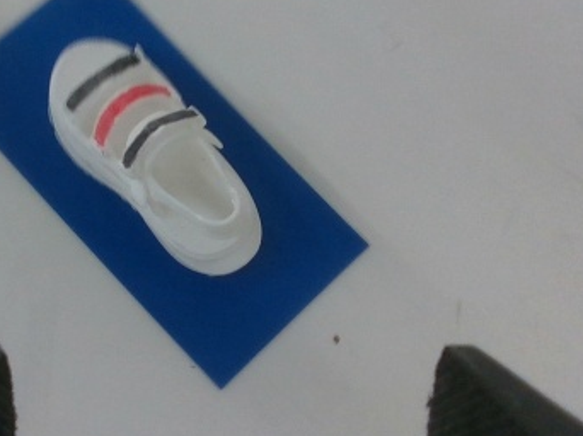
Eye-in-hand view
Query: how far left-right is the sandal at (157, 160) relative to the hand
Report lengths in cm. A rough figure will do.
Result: From here, 2 cm to the left.
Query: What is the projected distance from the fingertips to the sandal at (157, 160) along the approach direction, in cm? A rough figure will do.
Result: Roughly 22 cm ahead of the tips.
